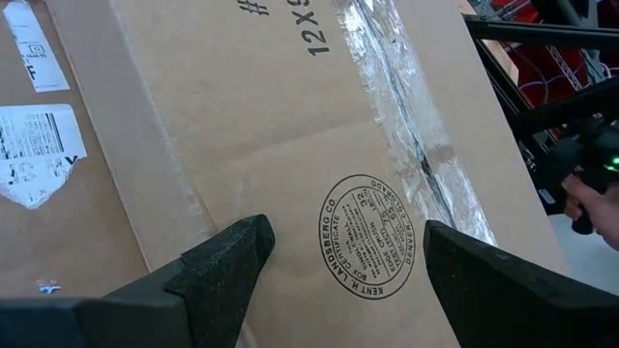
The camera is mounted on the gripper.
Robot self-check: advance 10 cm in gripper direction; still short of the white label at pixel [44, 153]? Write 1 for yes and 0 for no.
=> 0
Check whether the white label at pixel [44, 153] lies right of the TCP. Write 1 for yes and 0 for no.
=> 0
